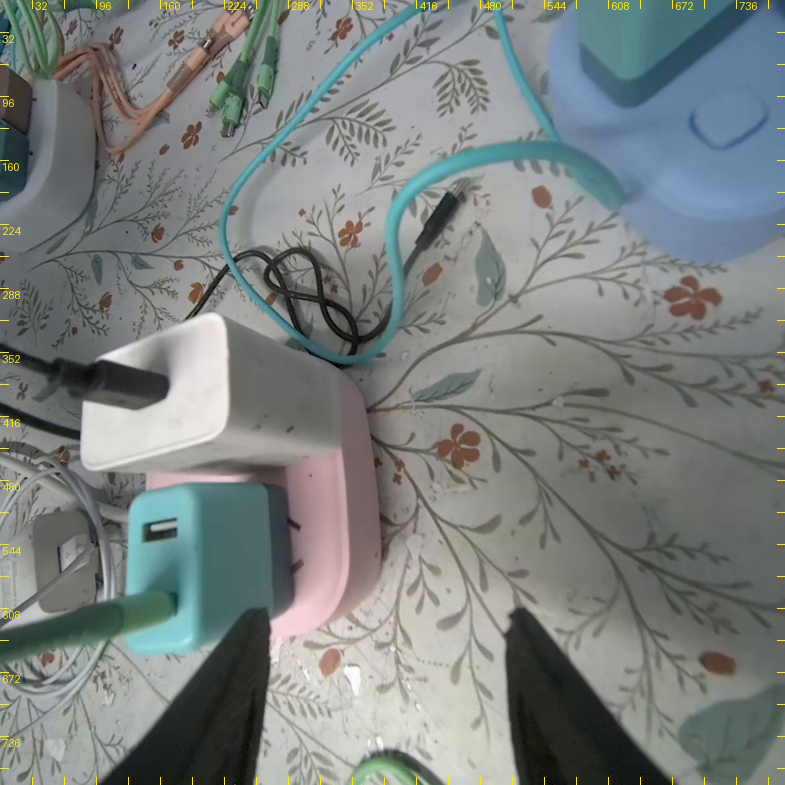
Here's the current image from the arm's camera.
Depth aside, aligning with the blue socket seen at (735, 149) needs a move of 97 mm to the right and 87 mm up.
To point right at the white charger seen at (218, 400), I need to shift 40 mm to the left and 36 mm up.
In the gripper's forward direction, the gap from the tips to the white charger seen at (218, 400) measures 33 mm.
